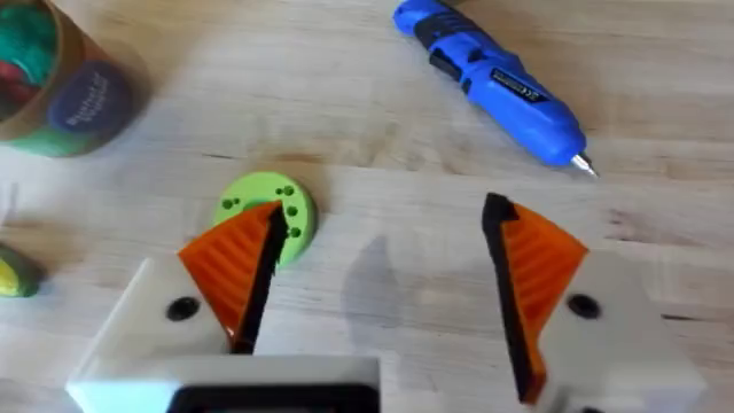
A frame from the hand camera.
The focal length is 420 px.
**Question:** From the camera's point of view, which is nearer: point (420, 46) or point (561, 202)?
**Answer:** Point (561, 202).

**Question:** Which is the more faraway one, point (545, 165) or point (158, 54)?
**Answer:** Point (158, 54).

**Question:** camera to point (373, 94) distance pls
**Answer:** ~41.9 cm.

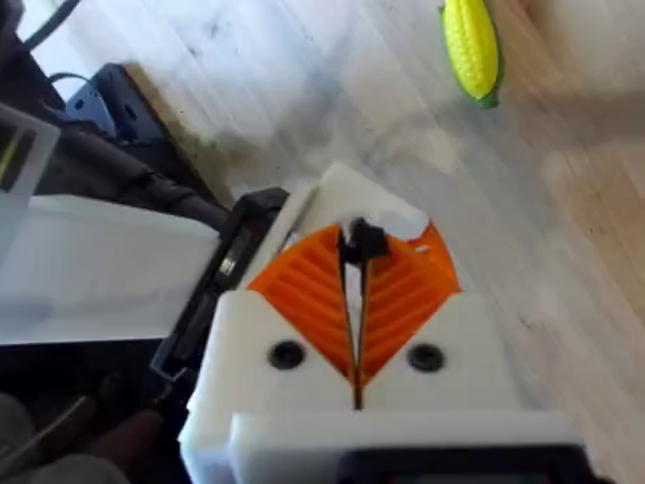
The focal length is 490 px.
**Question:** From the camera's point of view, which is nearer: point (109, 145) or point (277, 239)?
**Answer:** Point (277, 239).

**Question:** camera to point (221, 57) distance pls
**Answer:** ~42.1 cm.

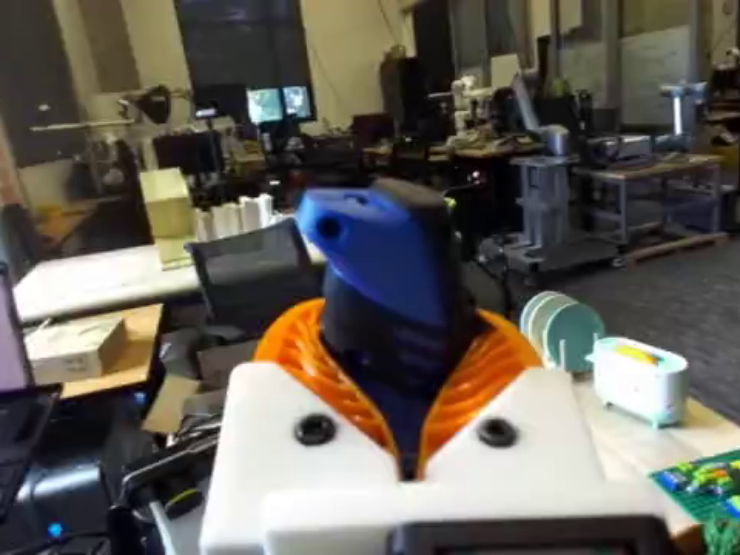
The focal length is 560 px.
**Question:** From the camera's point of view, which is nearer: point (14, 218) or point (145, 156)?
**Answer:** Point (14, 218).

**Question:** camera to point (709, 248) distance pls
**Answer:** ~470.5 cm.

